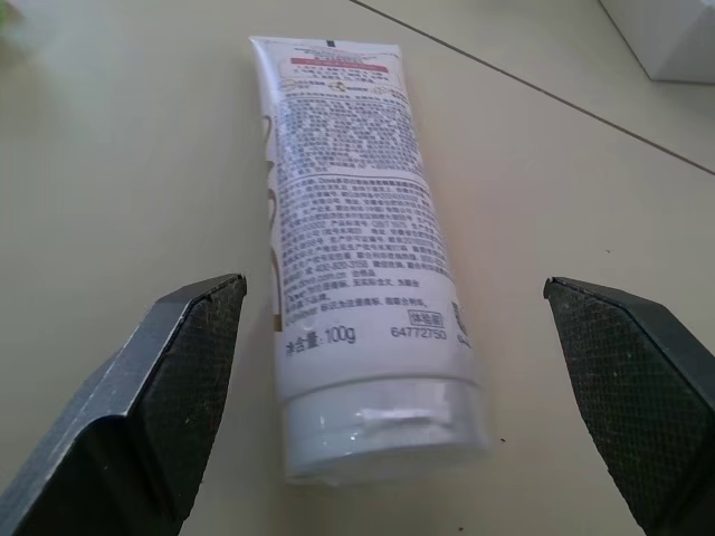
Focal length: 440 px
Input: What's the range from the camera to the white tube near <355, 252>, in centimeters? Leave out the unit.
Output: 10.0
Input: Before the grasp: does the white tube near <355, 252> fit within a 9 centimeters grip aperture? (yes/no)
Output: yes
